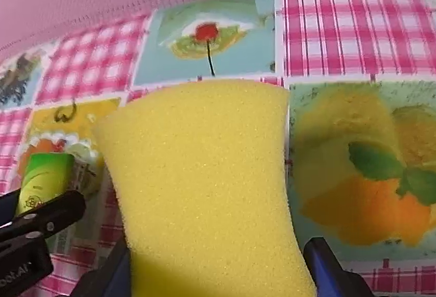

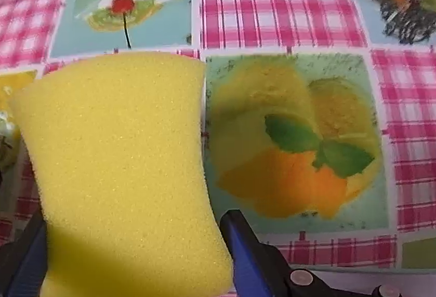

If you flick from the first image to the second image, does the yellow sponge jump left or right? left
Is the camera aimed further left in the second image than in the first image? no
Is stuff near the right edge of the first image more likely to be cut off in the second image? no
